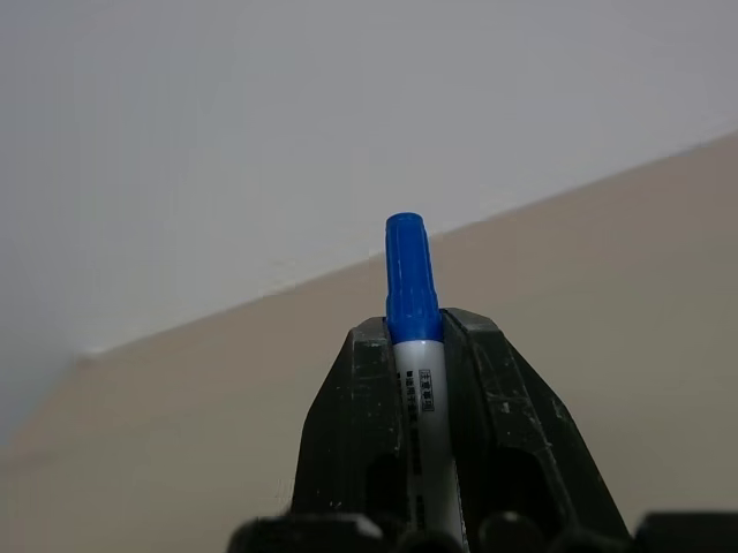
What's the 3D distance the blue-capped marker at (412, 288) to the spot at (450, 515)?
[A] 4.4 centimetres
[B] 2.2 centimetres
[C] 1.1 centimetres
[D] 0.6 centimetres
[A] 4.4 centimetres
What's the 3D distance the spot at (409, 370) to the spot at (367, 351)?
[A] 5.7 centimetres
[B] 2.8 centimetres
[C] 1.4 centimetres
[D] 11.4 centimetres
[C] 1.4 centimetres
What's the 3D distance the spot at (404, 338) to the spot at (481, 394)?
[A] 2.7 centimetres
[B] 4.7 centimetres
[A] 2.7 centimetres
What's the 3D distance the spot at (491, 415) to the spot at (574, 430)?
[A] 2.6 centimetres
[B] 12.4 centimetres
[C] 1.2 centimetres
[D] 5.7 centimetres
[C] 1.2 centimetres
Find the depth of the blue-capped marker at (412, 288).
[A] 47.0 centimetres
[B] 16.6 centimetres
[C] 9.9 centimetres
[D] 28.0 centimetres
[C] 9.9 centimetres
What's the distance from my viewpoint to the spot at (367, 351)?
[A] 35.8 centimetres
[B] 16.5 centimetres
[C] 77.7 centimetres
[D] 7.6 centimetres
[D] 7.6 centimetres
